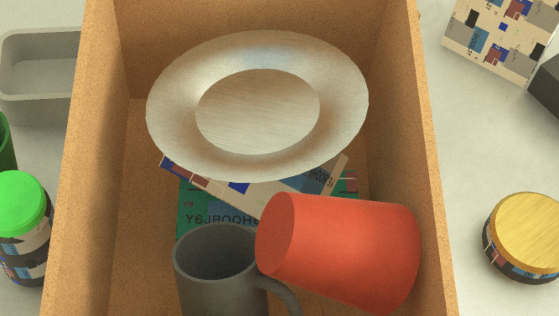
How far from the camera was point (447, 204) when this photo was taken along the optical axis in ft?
2.608

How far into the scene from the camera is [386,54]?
71.4 cm

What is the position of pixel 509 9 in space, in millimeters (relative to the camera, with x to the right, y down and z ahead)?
(231, -149, 806)

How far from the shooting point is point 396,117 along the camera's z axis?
666 mm

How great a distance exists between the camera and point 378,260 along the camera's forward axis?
548mm

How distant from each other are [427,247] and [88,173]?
0.839 feet

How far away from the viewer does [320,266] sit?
539mm

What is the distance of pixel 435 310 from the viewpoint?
1.744ft

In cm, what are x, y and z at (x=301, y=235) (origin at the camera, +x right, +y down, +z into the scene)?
(1.4, 5.2, 53.2)

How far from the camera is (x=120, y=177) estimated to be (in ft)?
2.538

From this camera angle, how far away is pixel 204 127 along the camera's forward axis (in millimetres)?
644

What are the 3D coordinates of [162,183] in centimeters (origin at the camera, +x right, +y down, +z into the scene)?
(-11.6, 2.5, 78.4)

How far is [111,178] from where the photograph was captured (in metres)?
0.714
